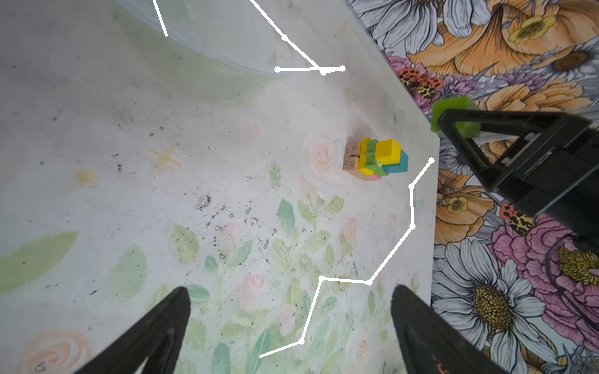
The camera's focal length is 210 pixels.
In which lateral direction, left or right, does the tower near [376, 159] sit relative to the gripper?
right
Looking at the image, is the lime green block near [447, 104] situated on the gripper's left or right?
right
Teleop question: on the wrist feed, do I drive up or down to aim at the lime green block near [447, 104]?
up
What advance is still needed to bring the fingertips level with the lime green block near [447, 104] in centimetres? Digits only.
15.8
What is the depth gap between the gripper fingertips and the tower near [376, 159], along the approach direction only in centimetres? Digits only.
28.0
